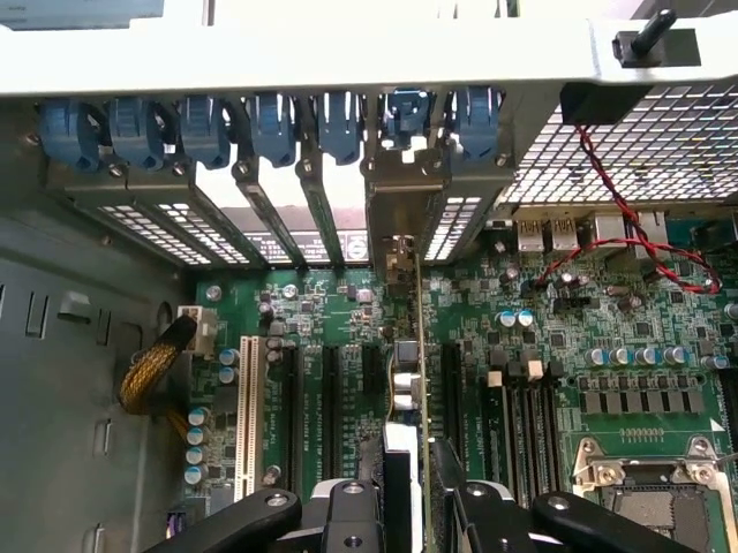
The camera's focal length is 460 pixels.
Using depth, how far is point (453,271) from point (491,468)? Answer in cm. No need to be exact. Somewhere around 10 centimeters.
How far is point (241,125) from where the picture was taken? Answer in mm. 139 millimeters.
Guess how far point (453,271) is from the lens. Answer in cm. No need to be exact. The depth is 25 centimeters.
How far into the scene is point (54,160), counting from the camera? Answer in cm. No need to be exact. Approximately 14 centimeters.
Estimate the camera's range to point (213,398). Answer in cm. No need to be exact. Its depth is about 23 centimeters.
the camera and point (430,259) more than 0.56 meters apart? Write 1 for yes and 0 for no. 0
